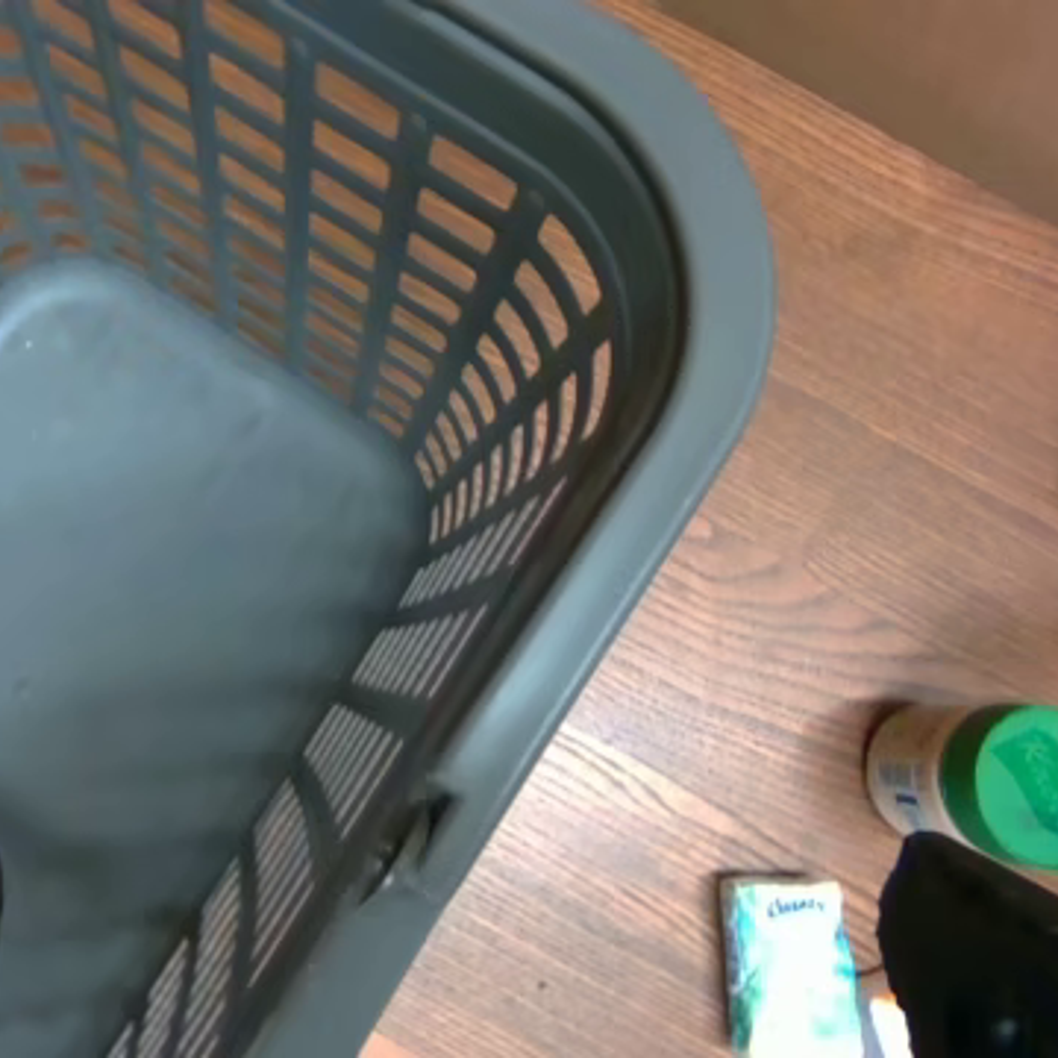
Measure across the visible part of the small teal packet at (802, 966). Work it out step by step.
True size ≈ 5.2 cm
Edges: (729, 971), (849, 963)
Size in pixels = √((849 - 729)² + (971 - 963)²) = 120 px
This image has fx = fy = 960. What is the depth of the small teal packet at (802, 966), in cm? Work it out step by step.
Depth = focal length · true size / size in pixels = 960 · 5.2 / 120 = 41.6 cm
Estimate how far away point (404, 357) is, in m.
0.357
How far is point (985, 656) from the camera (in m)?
0.481
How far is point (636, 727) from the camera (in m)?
0.459
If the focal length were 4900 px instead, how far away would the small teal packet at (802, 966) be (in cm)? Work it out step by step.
Depth = focal length · true size / size in pixels = 4900 · 5.2 / 120 = 212.3 cm
